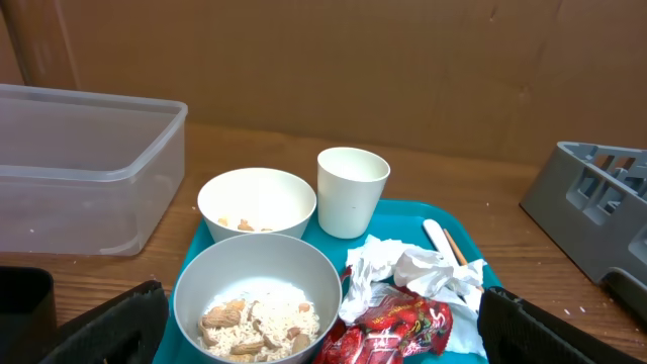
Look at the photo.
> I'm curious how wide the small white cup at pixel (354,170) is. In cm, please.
6.6 cm.
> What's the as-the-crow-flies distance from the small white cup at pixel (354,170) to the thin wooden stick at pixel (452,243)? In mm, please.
142 mm.
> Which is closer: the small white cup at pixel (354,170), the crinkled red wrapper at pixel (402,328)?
The crinkled red wrapper.
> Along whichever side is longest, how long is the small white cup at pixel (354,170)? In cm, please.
10.2 cm.
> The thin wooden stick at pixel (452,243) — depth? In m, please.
0.381 m.
